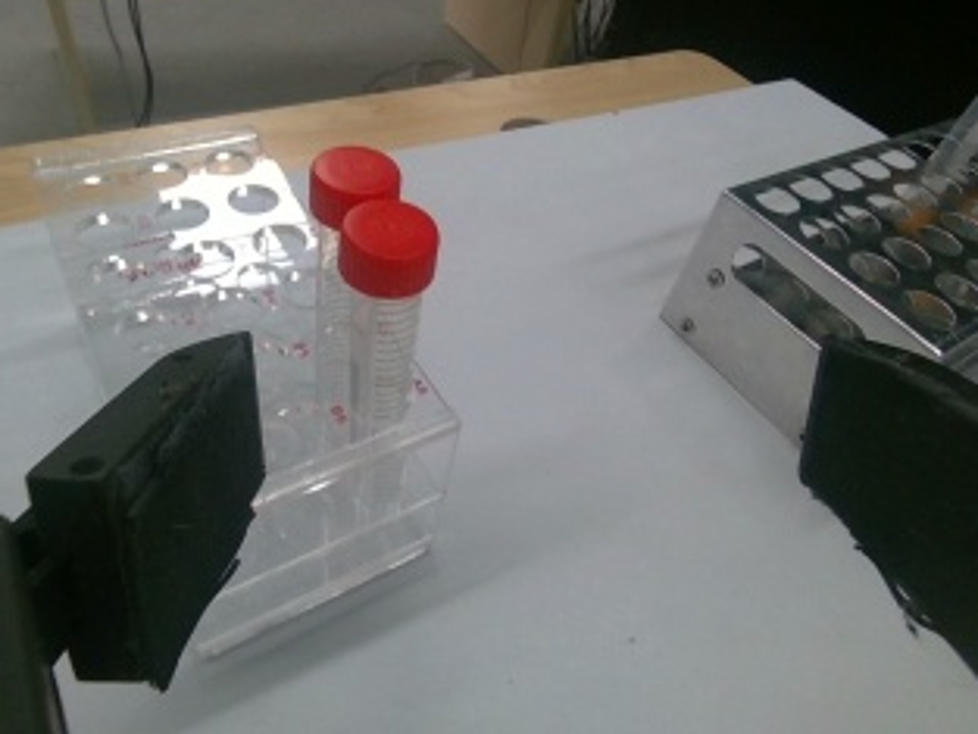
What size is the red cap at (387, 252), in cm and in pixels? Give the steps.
Physical size ≈ 2.1 cm
Opposite edges: (380, 298), (396, 202)
Size in the image = √((396 - 380)² + (298 - 202)²) = 97 px
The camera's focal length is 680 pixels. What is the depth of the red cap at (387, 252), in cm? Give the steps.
Distance = focal length · physical size / size in the image = 680 · 2.1 / 97 = 14.7 cm
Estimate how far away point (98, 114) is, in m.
1.513
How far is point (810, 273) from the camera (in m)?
0.254
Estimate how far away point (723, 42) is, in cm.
127.0
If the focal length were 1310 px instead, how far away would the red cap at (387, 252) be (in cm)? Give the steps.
Distance = focal length · physical size / size in the image = 1310 · 2.1 / 97 = 28.4 cm
